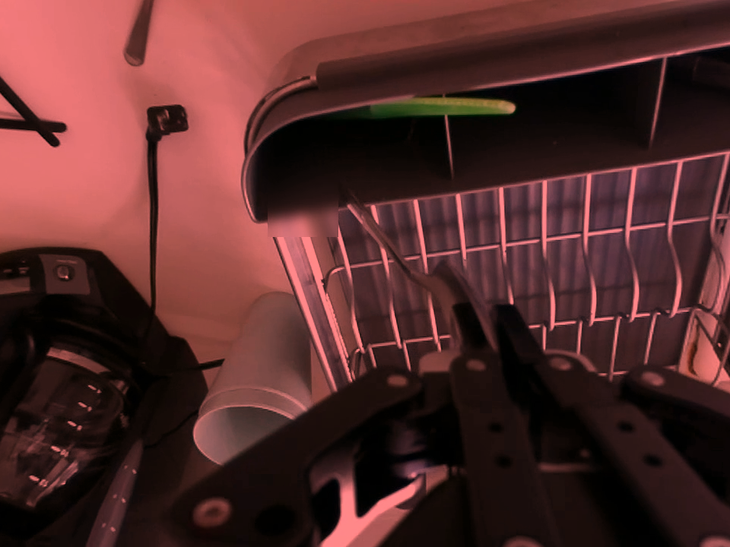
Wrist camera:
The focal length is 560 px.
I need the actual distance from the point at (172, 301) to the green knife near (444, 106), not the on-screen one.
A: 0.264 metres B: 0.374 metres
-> B: 0.374 metres
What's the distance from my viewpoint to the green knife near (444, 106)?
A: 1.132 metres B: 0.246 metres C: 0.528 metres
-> B: 0.246 metres
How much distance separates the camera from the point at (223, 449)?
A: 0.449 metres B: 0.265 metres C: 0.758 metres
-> A: 0.449 metres
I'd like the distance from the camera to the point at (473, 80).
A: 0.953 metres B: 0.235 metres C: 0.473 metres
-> B: 0.235 metres
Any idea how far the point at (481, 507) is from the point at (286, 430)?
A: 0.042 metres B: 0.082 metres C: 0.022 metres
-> A: 0.042 metres
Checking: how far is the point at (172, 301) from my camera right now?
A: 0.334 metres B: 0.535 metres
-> B: 0.535 metres
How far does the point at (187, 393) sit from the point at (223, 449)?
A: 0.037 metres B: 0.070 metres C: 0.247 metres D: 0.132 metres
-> D: 0.132 metres
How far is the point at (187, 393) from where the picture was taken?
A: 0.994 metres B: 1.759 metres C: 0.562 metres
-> C: 0.562 metres
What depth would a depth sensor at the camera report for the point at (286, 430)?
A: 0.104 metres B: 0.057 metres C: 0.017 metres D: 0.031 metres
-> A: 0.104 metres
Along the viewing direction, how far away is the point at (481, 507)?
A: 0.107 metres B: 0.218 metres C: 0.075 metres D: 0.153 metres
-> C: 0.075 metres
